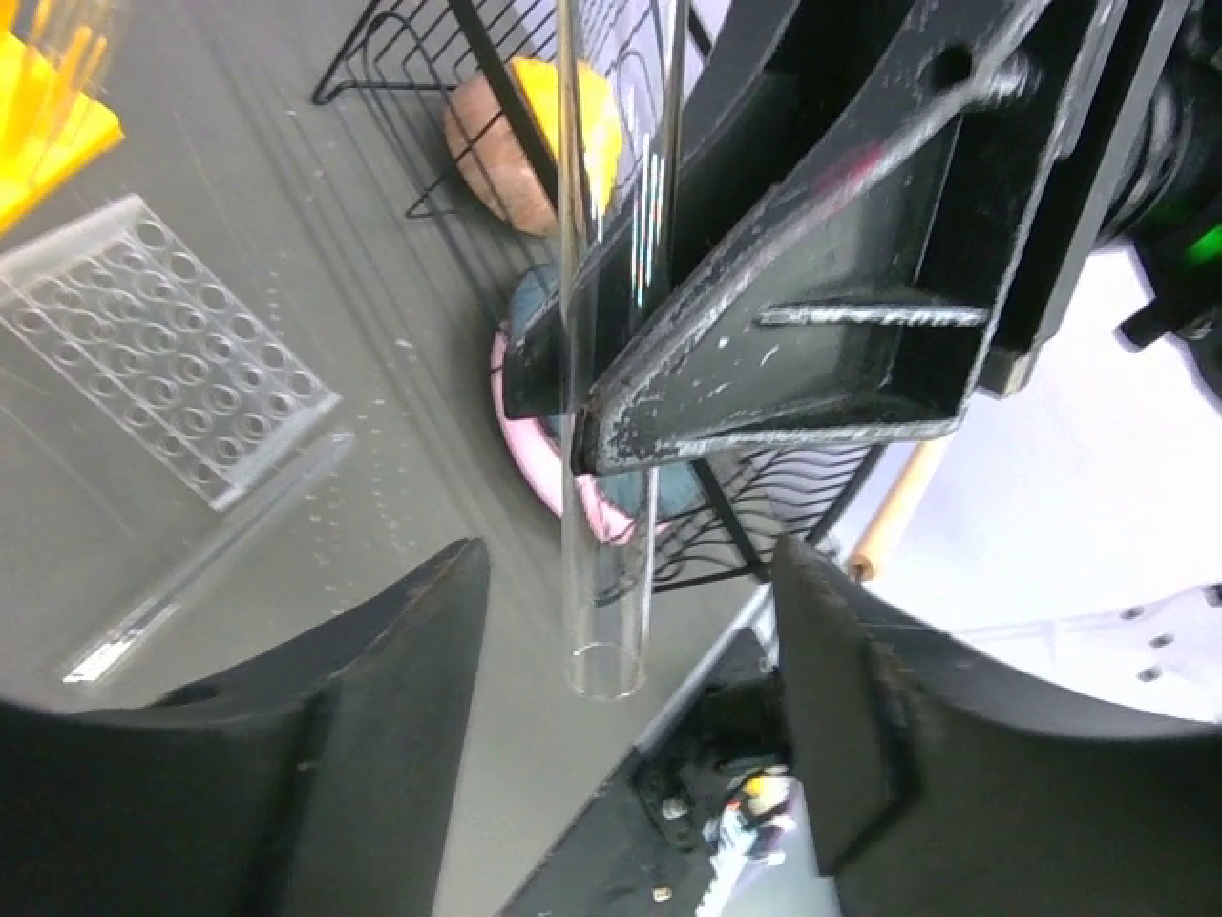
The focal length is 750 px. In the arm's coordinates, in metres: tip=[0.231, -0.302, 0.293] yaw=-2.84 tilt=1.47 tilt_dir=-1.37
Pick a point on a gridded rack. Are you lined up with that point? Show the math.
Gridded rack: pixel (163, 344)
Where the gripper would land if it went straight down: (168, 746)
Error right in the image ≈ -0.063 m
Error up in the image ≈ 0.169 m
Image right, in the arm's axes = (cos(yaw), sin(yaw)) = (cos(-2.84), sin(-2.84)) = (-0.955, -0.297)
Image up, in the arm's axes = (-sin(yaw), cos(yaw)) = (0.297, -0.955)
Move = error right × image right + error up × image up = -0.063 × (-0.955, -0.297) + 0.169 × (0.297, -0.955) = (0.110, -0.143) m
Target = tip + move = (0.231, -0.302) + (0.110, -0.143) = (0.341, -0.445) m
Length of the move = √(0.110² + (-0.143)²) = 0.180 m
Lined up (within 0.02 m)? 0.180 ≥ 0.02, so no
